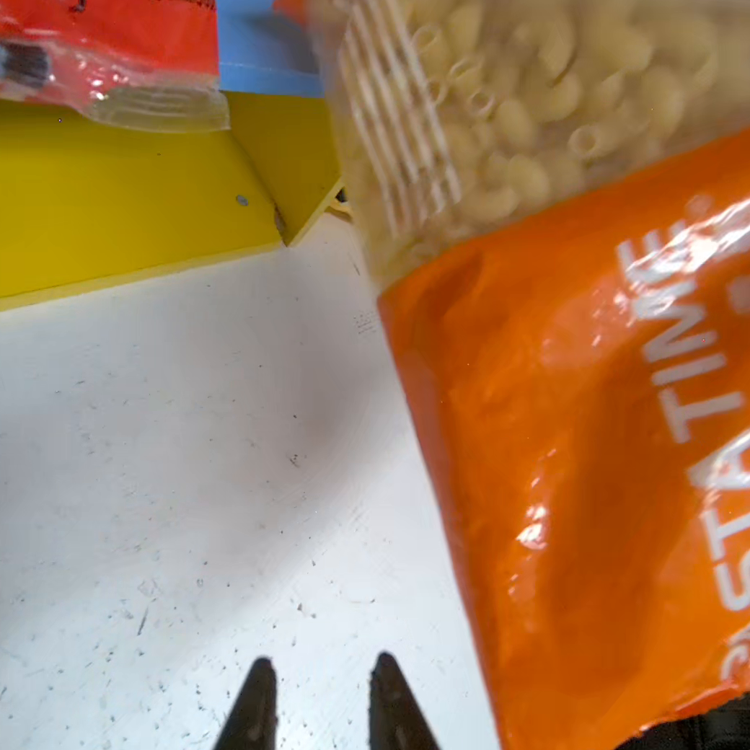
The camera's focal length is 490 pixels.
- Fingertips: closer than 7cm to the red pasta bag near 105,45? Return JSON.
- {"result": false}
